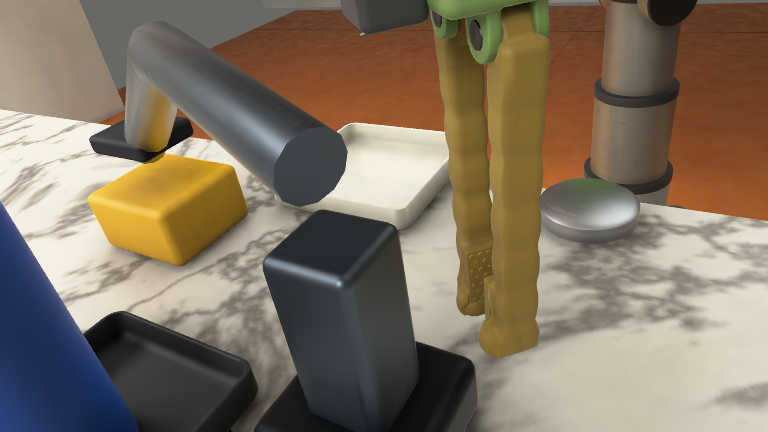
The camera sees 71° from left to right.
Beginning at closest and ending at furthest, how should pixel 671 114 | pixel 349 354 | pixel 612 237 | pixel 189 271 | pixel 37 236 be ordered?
pixel 349 354, pixel 612 237, pixel 189 271, pixel 37 236, pixel 671 114

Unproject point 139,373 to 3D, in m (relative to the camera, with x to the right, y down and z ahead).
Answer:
(-0.144, 0.093, 0.318)

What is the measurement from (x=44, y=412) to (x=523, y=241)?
20.1cm

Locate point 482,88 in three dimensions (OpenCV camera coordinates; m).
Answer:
(0.039, -0.050, 0.213)

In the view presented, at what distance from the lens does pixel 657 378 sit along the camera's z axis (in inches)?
10.61

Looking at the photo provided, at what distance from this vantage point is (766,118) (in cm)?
221.3

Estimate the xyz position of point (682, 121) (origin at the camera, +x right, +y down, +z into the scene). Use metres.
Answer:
(1.267, -0.401, 2.292)

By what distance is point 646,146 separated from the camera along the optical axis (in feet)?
3.21

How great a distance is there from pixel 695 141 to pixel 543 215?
2102mm

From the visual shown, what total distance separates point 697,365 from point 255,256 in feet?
0.96

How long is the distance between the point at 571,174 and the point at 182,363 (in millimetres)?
1946

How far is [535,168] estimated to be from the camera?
185 millimetres

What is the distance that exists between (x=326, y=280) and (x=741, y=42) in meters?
3.54

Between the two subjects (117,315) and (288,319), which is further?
(117,315)

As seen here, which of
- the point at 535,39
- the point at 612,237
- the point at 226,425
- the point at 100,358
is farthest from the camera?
the point at 612,237

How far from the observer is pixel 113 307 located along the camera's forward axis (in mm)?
379

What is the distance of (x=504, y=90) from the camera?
6.45 inches

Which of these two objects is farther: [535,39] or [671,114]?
[671,114]

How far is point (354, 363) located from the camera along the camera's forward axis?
0.653 feet

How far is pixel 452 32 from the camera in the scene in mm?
193

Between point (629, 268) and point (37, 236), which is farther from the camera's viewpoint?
point (37, 236)

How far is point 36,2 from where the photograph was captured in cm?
291.6

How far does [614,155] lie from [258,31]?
4.37m
